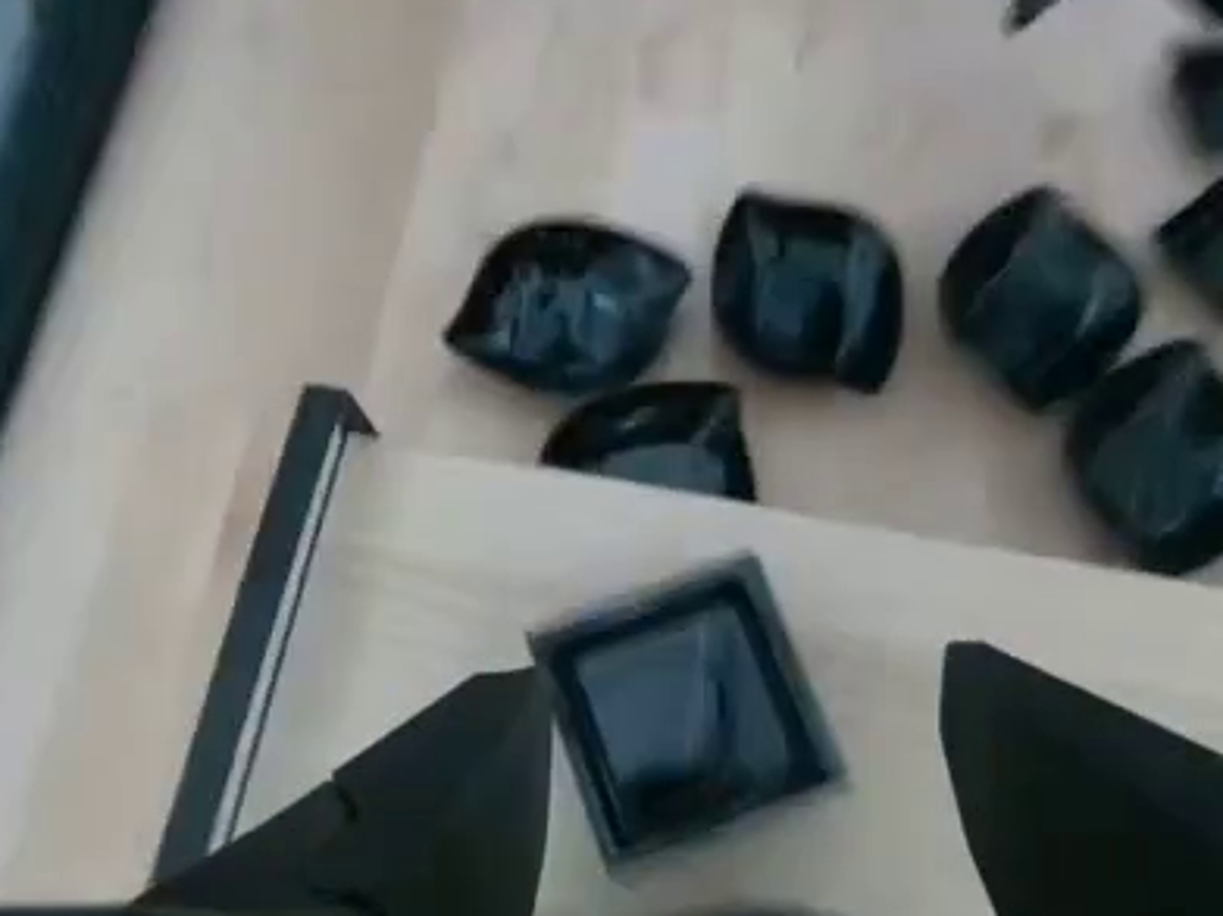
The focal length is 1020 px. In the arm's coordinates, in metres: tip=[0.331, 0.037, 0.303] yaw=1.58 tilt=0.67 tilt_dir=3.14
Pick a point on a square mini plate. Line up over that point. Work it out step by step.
Square mini plate: at (683, 708)
Spot straight below the gripper: (682, 771)
Gap right in the picture ≈ 0.000 m
Gap up in the picture ≈ 0.015 m
Picture right, in the arm's axes = (cos(yaw), sin(yaw)) = (cos(1.58), sin(1.58)) = (-0.009, 1.000)
Picture up, in the arm's axes = (-sin(yaw), cos(yaw)) = (-1.000, -0.009)
Move = gap right · picture right + gap up · picture up = 0.000 · (-0.009, 1.000) + 0.015 · (-1.000, -0.009) = (-0.015, 0.000) m
Goal = tip + move = (0.331, 0.037) + (-0.015, 0.000) = (0.316, 0.037) m
Length of the move = √((-0.015)² + 0.000²) = 0.015 m
Lined up before the move (within 0.02 m)? 0.015 < 0.02, so yes
